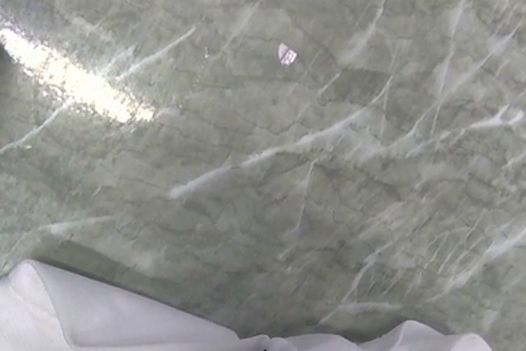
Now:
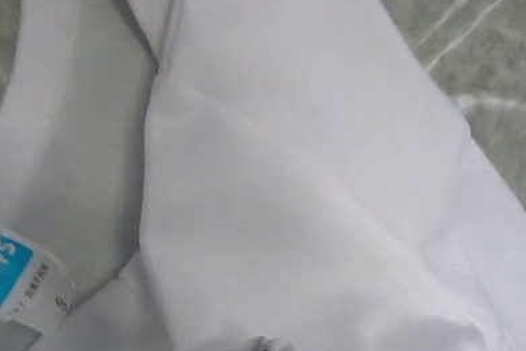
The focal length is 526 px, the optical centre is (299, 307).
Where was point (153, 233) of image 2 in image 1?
out of view
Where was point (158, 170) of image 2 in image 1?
out of view
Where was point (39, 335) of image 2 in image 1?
out of view
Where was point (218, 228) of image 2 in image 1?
out of view
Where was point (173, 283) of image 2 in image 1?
out of view
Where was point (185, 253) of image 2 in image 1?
out of view
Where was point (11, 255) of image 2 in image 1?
out of view
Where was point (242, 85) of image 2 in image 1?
out of view
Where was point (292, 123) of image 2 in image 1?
out of view
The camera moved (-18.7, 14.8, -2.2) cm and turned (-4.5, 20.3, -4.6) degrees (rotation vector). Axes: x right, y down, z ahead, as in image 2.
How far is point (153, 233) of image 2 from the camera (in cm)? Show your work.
Match in image 1: out of view, so can't triangulate
Depth by eye ≈ 16.9 cm
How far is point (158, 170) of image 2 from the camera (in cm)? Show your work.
Match in image 1: out of view, so can't triangulate
Depth by eye ≈ 16.4 cm
